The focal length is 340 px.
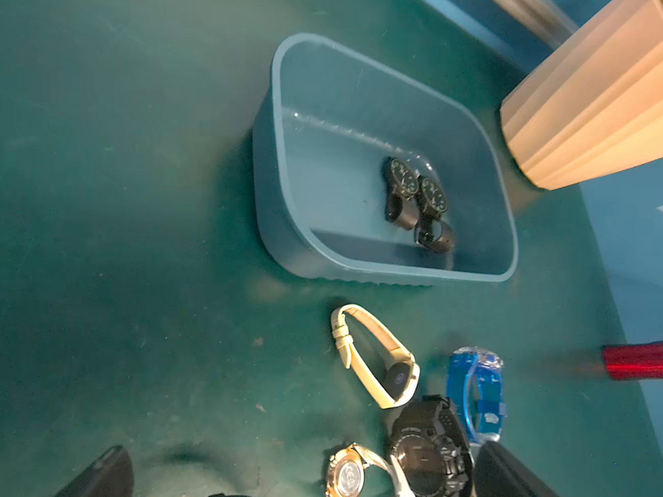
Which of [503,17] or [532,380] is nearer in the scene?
[532,380]

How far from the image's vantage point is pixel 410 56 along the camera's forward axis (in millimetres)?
426

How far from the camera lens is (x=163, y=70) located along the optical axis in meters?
0.23

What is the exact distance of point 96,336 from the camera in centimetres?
17.4

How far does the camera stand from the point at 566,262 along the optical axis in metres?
0.52

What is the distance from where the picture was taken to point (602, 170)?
0.48m

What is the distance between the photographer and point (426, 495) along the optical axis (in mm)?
235

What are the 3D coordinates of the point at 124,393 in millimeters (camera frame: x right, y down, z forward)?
(-111, 72, 175)

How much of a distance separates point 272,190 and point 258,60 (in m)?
0.15

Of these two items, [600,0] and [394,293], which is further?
[600,0]

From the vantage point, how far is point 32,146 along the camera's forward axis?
0.581ft

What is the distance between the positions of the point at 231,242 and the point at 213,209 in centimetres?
2.4

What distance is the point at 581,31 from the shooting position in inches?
17.02

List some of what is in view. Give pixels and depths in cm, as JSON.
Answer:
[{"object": "peach ribbed flower pot", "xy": [605, 99], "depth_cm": 41.7}]

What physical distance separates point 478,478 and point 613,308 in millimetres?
629

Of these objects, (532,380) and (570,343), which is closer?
(532,380)

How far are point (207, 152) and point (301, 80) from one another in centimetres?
9.1

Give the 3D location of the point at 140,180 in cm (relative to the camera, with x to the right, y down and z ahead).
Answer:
(-12.1, -4.0, 20.6)
